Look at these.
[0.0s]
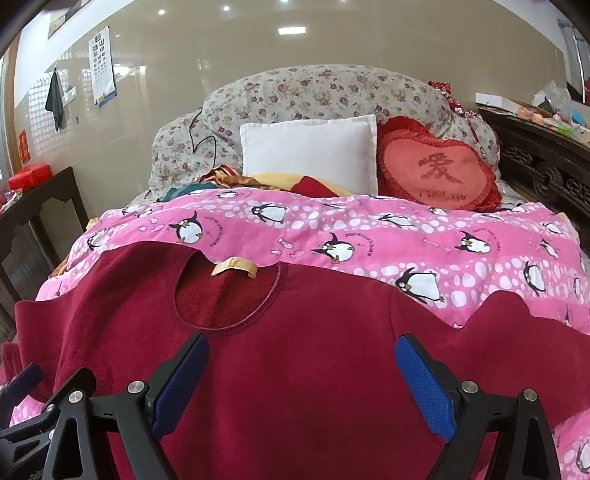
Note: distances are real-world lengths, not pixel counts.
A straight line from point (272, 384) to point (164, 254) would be 7 inches long.
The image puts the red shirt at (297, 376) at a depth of 6 inches.
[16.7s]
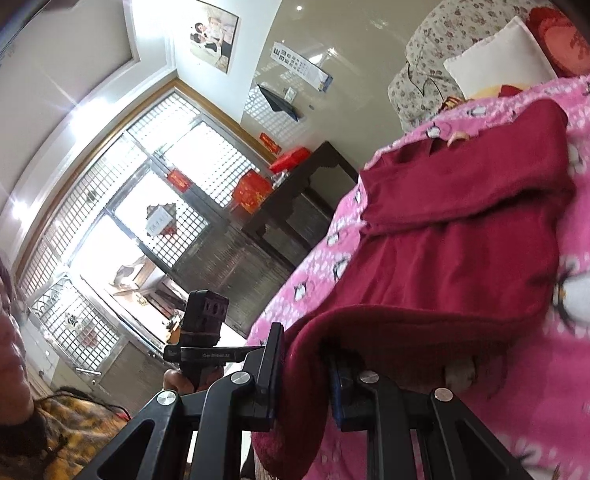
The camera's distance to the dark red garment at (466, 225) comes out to 8 inches.
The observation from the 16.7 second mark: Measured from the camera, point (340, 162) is 78 inches away.
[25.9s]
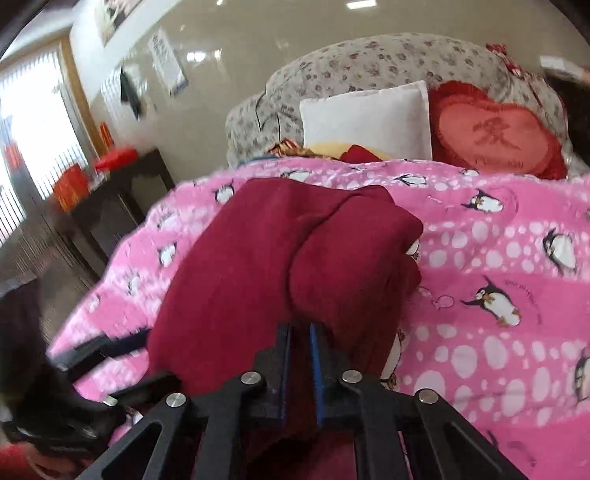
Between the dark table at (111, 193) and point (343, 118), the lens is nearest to point (343, 118).
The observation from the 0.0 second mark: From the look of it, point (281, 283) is 9 inches from the camera.
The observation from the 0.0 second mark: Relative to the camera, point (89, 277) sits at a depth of 7 inches.
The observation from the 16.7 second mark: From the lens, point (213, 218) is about 97 inches away.
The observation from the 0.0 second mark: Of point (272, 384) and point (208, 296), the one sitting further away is point (208, 296).
